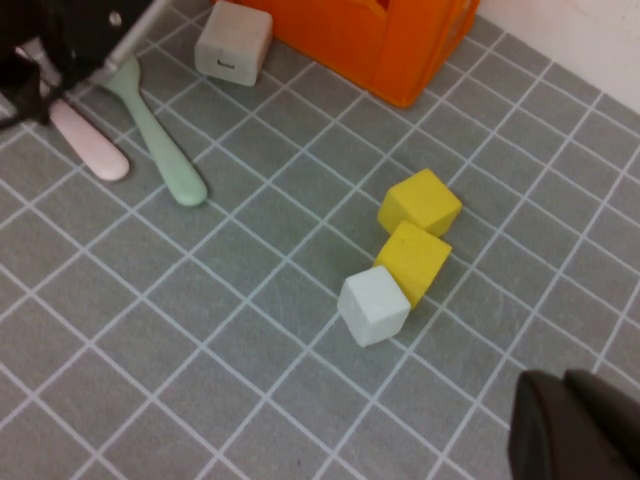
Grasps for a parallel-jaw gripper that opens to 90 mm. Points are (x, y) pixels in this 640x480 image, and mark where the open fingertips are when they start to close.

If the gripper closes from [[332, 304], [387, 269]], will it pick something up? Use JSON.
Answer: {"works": false, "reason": "blocked"}

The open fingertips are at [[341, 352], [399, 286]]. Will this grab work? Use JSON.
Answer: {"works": false, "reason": "blocked"}

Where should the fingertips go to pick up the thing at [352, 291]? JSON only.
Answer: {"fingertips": [[321, 275], [412, 360]]}

